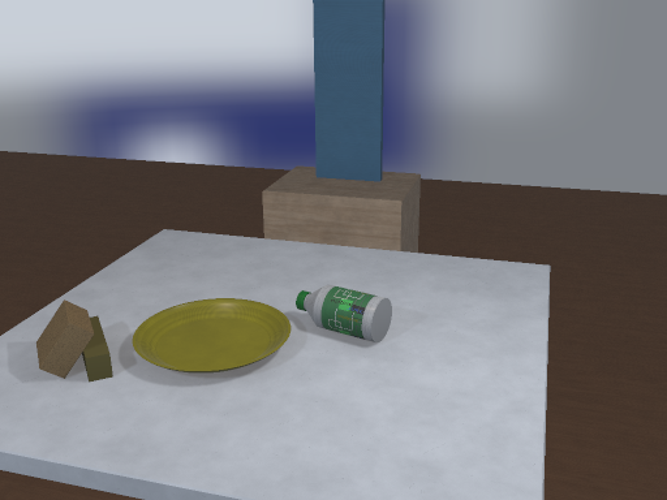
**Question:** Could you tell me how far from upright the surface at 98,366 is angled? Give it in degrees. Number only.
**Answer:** 0

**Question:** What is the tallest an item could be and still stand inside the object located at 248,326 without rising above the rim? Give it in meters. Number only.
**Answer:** 0.02

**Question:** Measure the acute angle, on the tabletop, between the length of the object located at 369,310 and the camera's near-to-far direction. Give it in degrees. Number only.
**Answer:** 59

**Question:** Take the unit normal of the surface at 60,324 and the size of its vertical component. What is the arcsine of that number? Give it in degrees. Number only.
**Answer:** 38

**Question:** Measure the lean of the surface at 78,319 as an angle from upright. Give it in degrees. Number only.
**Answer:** 52

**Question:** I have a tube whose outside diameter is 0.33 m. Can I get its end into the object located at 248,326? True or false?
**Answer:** false

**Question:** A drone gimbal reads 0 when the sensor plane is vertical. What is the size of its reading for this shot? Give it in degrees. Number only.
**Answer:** 21

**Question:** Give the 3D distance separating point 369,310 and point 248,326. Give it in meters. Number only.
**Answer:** 0.20

